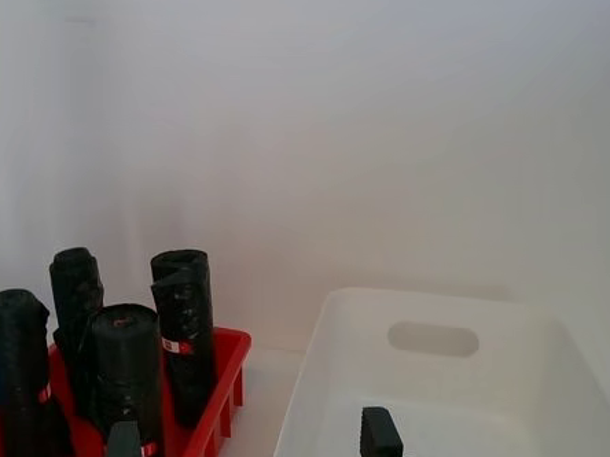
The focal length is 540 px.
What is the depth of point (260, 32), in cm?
50.0
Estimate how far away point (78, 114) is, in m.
0.582
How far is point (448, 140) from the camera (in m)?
0.488
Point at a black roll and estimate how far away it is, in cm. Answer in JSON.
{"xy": [180, 272], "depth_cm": 42.5}
